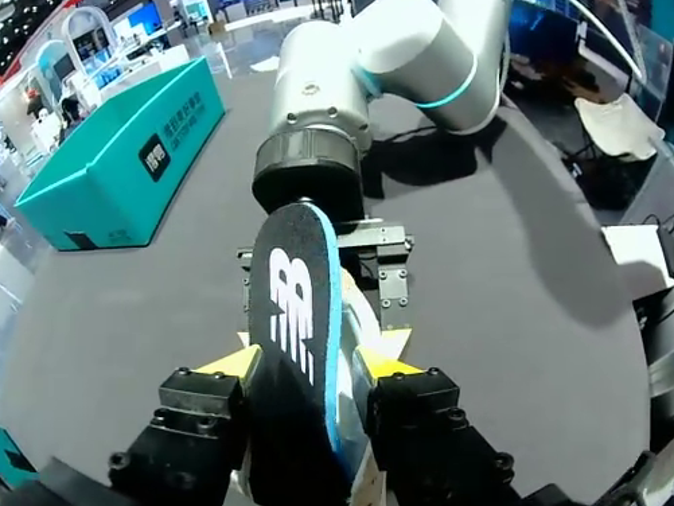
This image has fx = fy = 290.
Q1. When you look at this photo, can you tell me which of the two, point (521, 96) or point (506, 279), is positioned farther away from the camera that took it?
A1. point (521, 96)

Q2. I wonder if point (154, 401) is further away from the camera than point (404, 201).
A2. No

Q3. Find the depth of point (295, 117). [inches] Leave out the unit.
A3. 8.5

